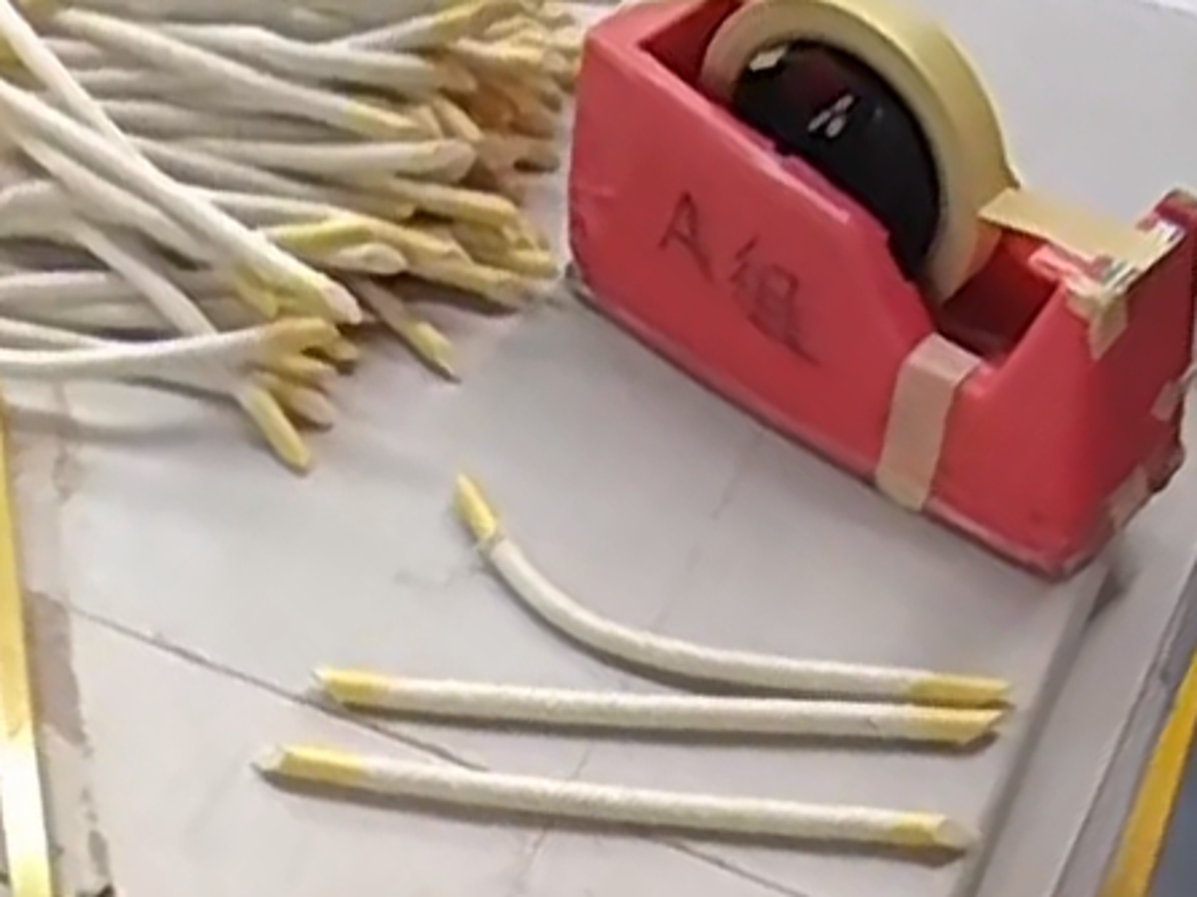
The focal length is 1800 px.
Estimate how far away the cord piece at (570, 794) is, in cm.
48.3
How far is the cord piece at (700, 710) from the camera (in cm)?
50.0
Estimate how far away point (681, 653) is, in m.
0.511
